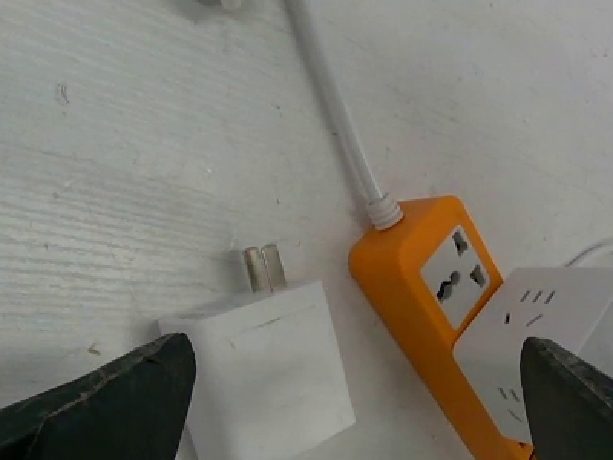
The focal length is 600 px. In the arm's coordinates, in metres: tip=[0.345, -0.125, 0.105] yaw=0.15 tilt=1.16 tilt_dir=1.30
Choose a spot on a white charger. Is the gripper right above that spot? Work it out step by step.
White charger: pixel (273, 377)
Going straight down, the gripper lands at: (238, 349)
Gap right in the picture ≈ 0.014 m
Gap up in the picture ≈ -0.009 m
Picture right, in the arm's axes = (cos(yaw), sin(yaw)) = (cos(0.15), sin(0.15)) = (0.989, 0.149)
Picture up, in the arm's axes = (-sin(yaw), cos(yaw)) = (-0.149, 0.989)
Move = gap right × picture right + gap up × picture up = 0.014 × (0.989, 0.149) + (-0.009) × (-0.149, 0.989) = (0.015, -0.007) m
New position = tip + move = (0.345, -0.125) + (0.015, -0.007) = (0.360, -0.132) m
Distance to move = √(0.015² + (-0.007)²) = 0.017 m
Lined up (within 0.02 m)? 0.017 < 0.02, so yes
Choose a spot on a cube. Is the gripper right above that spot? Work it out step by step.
Cube: pixel (553, 308)
Going straight down, the gripper lands at: (238, 349)
Gap right in the picture ≈ 0.115 m
Gap up in the picture ≈ 0.016 m
Picture right, in the arm's axes = (cos(yaw), sin(yaw)) = (cos(0.15), sin(0.15)) = (0.989, 0.149)
Picture up, in the arm's axes = (-sin(yaw), cos(yaw)) = (-0.149, 0.989)
Move = gap right × picture right + gap up × picture up = 0.115 × (0.989, 0.149) + 0.016 × (-0.149, 0.989) = (0.111, 0.033) m
New position = tip + move = (0.345, -0.125) + (0.111, 0.033) = (0.456, -0.092) m
Distance to move = √(0.111² + 0.033²) = 0.116 m
Lined up (within 0.02 m)? 0.116 ≥ 0.02, so no
